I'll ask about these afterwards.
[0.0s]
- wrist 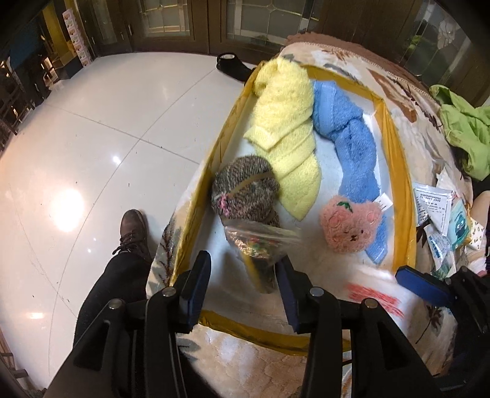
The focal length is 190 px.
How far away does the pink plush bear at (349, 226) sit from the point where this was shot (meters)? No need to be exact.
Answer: 0.14
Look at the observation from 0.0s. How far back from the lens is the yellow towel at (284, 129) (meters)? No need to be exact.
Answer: 0.16
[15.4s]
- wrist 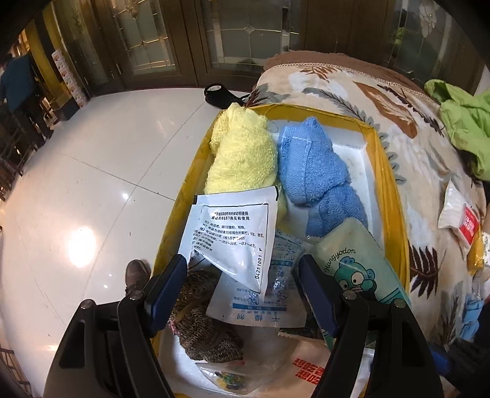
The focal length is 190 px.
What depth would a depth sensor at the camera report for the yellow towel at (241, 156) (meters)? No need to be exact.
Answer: 0.14
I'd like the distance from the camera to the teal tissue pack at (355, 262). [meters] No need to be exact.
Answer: 0.09
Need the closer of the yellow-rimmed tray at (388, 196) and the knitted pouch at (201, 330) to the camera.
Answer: knitted pouch
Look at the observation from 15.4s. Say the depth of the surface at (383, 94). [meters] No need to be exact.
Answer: 0.26
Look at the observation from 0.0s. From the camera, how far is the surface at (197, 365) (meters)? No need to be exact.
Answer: 0.13
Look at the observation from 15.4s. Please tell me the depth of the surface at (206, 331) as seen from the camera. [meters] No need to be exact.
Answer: 0.10
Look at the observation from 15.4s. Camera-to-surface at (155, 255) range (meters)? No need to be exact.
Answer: 0.59
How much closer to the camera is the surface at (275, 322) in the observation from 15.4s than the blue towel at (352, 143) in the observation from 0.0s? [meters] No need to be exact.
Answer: 0.05
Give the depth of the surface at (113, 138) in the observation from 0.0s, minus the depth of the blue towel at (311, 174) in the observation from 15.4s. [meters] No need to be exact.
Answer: 0.55
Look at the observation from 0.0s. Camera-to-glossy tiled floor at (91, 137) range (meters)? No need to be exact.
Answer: 0.69
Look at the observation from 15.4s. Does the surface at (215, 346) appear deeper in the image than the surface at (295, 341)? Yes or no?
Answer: no
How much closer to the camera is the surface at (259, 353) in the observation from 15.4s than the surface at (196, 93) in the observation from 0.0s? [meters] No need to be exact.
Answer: 0.68
